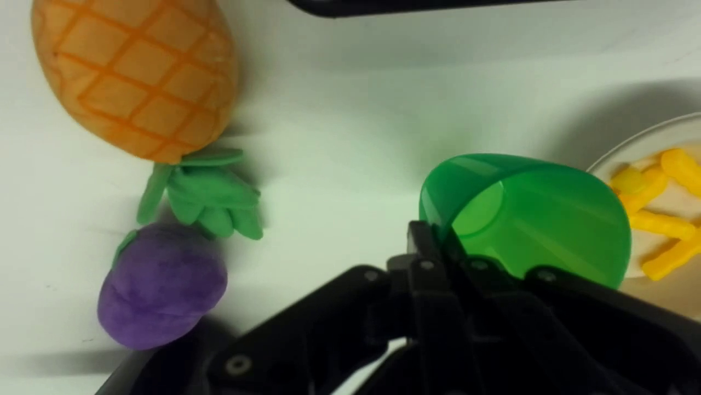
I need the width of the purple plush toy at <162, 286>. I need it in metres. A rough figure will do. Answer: 0.08 metres
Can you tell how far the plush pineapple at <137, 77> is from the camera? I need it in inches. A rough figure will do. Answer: 7 inches
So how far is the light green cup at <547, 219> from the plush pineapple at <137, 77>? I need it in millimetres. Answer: 198 millimetres
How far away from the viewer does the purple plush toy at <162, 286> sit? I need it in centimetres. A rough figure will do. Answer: 23 centimetres
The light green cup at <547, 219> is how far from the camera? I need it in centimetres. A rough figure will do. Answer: 19 centimetres
